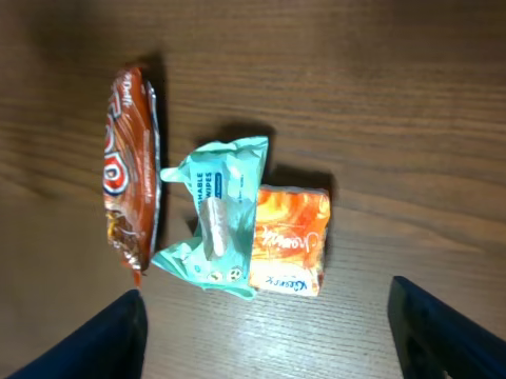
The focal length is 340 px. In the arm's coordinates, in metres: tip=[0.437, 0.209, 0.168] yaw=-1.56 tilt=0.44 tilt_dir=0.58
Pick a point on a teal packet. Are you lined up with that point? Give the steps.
Teal packet: pixel (219, 173)
Spot straight below the gripper: (310, 226)
Gap right in the picture ≈ -0.062 m
Gap up in the picture ≈ 0.037 m
Picture right, in the arm's axes = (cos(yaw), sin(yaw)) = (cos(-1.56), sin(-1.56)) = (0.011, -1.000)
Picture up, in the arm's axes = (-sin(yaw), cos(yaw)) = (1.000, 0.011)
Move = gap right × picture right + gap up × picture up = -0.062 × (0.011, -1.000) + 0.037 × (1.000, 0.011) = (0.036, 0.062) m
Goal = tip + move = (0.437, 0.209) + (0.036, 0.062) = (0.473, 0.271) m
Length of the move = √(0.036² + 0.062²) = 0.072 m
Lined up (within 0.02 m)? 0.072 ≥ 0.02, so no
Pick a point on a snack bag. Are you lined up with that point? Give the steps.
Snack bag: pixel (294, 208)
Spot straight below the gripper: (310, 226)
Gap right in the picture ≈ -0.010 m
Gap up in the picture ≈ 0.013 m
Picture right, in the arm's axes = (cos(yaw), sin(yaw)) = (cos(-1.56), sin(-1.56)) = (0.011, -1.000)
Picture up, in the arm's axes = (-sin(yaw), cos(yaw)) = (1.000, 0.011)
Move = gap right × picture right + gap up × picture up = -0.010 × (0.011, -1.000) + 0.013 × (1.000, 0.011) = (0.013, 0.010) m
Goal = tip + move = (0.437, 0.209) + (0.013, 0.010) = (0.450, 0.219) m
Length of the move = √(0.013² + 0.010²) = 0.016 m
Lined up (within 0.02 m)? 0.016 < 0.02, so yes
